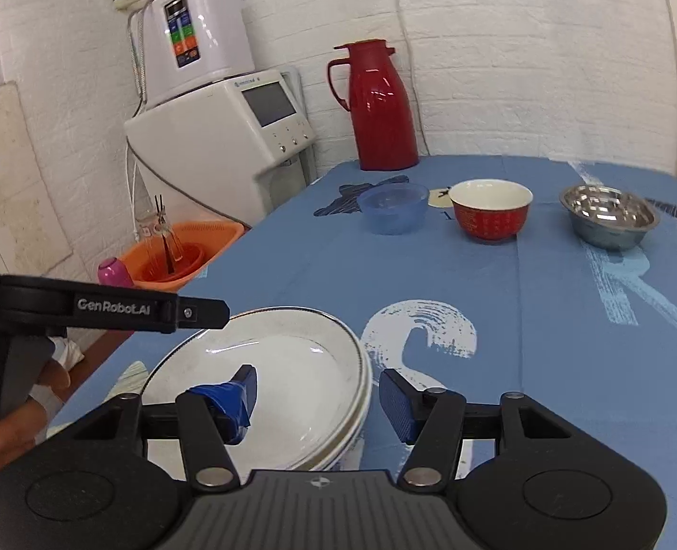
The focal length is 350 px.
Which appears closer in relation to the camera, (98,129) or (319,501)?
(319,501)

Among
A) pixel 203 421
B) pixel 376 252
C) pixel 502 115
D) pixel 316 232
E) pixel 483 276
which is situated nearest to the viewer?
pixel 203 421

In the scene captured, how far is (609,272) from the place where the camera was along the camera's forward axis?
0.32 meters

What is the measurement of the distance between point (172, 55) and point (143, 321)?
32.06 inches

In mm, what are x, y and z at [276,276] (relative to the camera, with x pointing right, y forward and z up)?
(-77, 440, -2)

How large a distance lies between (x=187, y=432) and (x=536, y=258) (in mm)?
403

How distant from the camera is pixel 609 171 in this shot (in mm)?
579

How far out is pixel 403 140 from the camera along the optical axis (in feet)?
2.40

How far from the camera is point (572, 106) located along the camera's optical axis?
0.61m

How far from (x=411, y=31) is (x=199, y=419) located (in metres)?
0.86

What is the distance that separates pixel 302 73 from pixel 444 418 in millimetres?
930

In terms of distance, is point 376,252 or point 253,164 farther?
point 253,164

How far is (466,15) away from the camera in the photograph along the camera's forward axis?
591 mm

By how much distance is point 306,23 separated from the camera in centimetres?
72.7

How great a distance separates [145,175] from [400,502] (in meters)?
1.05

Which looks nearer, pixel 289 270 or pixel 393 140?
pixel 289 270

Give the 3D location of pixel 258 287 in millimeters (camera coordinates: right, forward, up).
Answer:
(-97, 428, -15)

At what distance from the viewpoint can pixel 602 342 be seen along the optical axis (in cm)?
24.4

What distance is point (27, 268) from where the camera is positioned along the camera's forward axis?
0.65m

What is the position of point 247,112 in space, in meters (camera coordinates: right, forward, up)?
(-0.190, 0.685, 0.349)

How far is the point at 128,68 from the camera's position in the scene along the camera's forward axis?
84.1 centimetres

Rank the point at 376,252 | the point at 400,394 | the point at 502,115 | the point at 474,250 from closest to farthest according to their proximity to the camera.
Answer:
the point at 400,394 → the point at 474,250 → the point at 376,252 → the point at 502,115

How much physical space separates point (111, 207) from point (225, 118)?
489 millimetres
